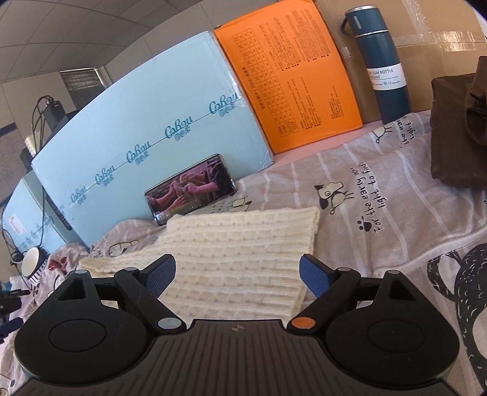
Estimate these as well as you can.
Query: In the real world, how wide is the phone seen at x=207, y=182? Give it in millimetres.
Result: 73
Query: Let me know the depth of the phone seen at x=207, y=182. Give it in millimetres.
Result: 398
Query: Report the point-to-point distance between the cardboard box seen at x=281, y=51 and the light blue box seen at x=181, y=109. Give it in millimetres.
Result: 212
